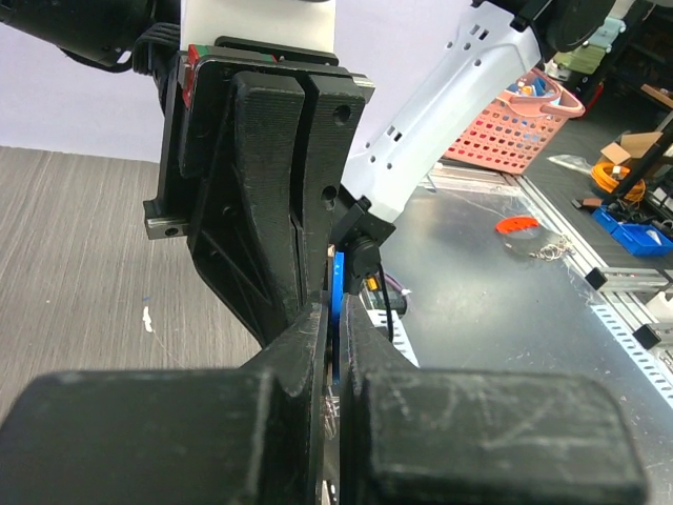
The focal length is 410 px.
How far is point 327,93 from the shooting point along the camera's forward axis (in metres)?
0.142

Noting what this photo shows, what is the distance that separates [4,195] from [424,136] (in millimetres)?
477

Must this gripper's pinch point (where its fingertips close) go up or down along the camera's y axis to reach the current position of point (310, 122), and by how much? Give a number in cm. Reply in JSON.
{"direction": "up", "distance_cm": 6.4}

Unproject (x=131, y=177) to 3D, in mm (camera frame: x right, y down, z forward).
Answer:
(-278, -105, 557)

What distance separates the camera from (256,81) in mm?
129

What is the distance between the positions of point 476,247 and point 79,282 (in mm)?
546

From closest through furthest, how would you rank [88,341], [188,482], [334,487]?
1. [188,482]
2. [334,487]
3. [88,341]

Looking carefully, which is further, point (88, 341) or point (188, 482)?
point (88, 341)

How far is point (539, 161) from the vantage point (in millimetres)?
3245

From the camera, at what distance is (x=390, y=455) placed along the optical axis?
32 millimetres

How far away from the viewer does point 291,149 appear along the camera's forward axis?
0.147 meters

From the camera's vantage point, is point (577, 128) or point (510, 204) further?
point (577, 128)

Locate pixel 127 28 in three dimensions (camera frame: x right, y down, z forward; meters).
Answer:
(-0.089, -0.097, 0.174)

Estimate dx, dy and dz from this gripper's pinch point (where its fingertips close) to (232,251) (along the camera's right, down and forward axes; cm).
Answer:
(-4.2, -1.8, 2.8)

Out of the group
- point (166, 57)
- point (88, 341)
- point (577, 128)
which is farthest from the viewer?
point (577, 128)

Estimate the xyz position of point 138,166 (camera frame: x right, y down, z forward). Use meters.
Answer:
(-0.280, -0.123, 0.577)

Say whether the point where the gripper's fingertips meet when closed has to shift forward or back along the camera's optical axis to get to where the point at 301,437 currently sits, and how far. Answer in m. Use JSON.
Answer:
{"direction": "back", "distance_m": 0.097}

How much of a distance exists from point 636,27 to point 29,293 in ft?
17.419

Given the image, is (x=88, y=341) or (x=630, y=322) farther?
(x=630, y=322)

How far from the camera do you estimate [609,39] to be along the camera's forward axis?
13.267 ft

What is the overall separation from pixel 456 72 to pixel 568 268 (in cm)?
48.5

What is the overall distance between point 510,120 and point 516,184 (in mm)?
146

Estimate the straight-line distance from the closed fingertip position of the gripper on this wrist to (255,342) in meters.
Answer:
0.295

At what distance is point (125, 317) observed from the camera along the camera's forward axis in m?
0.404

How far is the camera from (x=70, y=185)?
0.514 meters

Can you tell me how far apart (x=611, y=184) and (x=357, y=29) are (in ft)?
10.165

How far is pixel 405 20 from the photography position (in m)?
0.595
